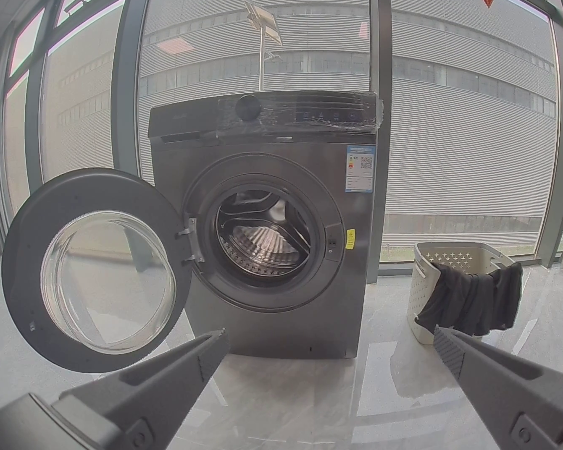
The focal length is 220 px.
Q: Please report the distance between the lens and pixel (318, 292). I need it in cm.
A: 59.4cm
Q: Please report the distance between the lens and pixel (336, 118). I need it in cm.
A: 43.6cm
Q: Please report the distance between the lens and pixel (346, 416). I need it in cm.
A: 48.3cm
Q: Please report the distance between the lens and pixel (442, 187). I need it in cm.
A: 101.7cm
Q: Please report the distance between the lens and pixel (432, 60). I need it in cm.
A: 80.2cm
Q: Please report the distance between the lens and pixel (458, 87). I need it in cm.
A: 81.7cm
